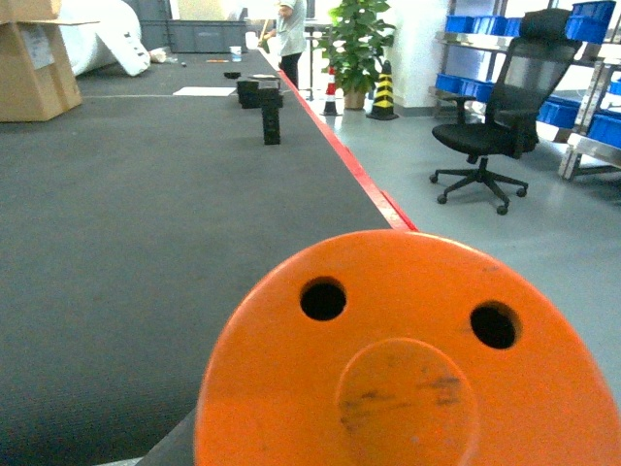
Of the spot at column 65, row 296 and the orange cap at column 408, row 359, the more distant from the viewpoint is the spot at column 65, row 296.
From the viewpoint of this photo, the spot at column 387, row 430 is 0.066 metres away.
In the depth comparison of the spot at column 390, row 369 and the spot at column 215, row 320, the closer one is the spot at column 390, row 369.
